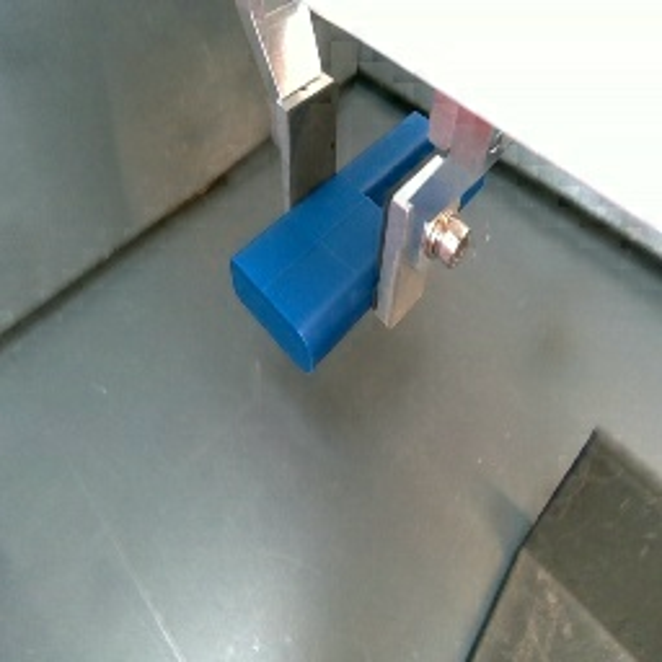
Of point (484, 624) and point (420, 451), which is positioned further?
point (420, 451)

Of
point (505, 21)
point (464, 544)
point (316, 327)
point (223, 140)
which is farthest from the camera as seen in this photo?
point (223, 140)

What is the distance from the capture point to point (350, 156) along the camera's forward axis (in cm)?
25.7

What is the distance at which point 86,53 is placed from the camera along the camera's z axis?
19.5 centimetres

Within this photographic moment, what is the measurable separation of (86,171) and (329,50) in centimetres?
16.5

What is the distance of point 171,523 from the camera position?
0.503ft

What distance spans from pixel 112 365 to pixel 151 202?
71 millimetres

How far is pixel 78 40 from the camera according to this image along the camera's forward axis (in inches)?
7.61

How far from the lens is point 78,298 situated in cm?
20.2

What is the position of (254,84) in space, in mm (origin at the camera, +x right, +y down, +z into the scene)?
(-42, -114, 244)

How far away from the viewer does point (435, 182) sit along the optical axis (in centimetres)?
10.9

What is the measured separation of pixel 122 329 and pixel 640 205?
0.197 m

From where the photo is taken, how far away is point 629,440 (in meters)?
0.172

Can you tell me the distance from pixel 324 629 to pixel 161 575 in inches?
2.37

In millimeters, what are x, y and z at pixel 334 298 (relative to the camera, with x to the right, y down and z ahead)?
(4, -8, 131)

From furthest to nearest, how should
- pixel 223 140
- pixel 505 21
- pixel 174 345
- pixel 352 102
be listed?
pixel 352 102 > pixel 223 140 > pixel 174 345 > pixel 505 21

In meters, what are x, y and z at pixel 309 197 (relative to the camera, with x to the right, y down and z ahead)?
(-0.005, -0.039, 0.154)

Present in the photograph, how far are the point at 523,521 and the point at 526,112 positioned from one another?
5.04 inches

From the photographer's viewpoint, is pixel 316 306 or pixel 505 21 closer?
pixel 505 21

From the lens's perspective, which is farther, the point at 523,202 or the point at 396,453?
the point at 523,202

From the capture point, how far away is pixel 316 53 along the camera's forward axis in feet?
0.445

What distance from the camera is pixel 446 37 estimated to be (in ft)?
0.244

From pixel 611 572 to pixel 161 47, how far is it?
0.865 ft
